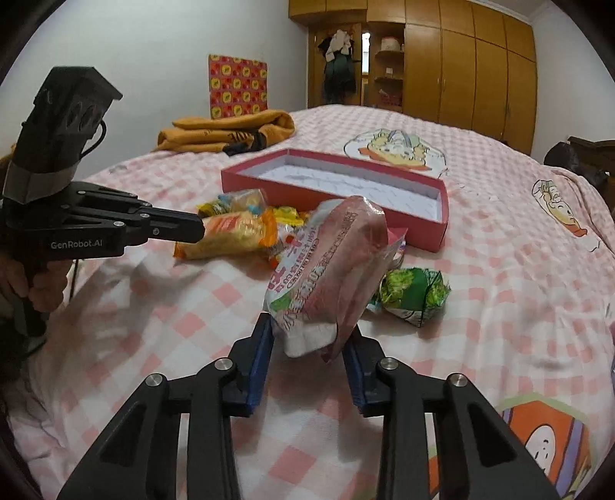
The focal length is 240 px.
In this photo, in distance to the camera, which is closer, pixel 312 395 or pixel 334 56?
pixel 312 395

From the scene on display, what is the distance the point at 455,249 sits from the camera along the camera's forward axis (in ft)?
0.674

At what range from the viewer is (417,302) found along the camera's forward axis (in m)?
0.137

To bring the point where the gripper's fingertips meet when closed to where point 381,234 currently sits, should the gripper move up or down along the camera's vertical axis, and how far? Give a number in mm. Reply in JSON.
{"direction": "up", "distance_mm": 45}

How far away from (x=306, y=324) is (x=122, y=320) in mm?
145

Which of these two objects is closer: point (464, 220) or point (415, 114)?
point (464, 220)

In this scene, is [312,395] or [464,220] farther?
[464,220]

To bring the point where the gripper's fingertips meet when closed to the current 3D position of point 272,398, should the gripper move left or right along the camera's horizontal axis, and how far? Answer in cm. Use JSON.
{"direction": "left", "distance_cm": 1.9}

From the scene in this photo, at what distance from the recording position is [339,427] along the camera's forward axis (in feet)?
0.294

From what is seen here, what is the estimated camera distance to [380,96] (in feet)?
8.031

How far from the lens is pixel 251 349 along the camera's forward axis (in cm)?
8.7

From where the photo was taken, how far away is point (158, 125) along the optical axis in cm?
130.1

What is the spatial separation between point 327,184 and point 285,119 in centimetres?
42.0

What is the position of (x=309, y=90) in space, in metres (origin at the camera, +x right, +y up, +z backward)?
(0.017, 2.533, -2.932)

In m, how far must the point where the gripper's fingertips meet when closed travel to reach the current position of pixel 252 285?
0.063

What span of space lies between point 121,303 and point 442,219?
0.321 metres

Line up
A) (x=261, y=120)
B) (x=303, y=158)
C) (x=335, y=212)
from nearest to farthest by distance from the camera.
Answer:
(x=335, y=212)
(x=303, y=158)
(x=261, y=120)

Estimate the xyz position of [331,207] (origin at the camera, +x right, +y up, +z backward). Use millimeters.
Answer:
(10, 23, -104)

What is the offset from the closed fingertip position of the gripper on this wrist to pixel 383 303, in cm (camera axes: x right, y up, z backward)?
(4.5, 0.9, -0.9)

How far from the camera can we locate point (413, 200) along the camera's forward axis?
0.306 meters

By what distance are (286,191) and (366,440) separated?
0.236m

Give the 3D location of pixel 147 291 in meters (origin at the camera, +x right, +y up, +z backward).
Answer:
(-0.129, -0.026, -0.156)

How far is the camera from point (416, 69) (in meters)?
1.757

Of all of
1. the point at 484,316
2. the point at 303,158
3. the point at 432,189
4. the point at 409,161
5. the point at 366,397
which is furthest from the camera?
the point at 409,161

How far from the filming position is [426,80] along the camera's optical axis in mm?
1782

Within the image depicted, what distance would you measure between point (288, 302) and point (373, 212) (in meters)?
0.049

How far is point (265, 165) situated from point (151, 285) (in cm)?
28.1
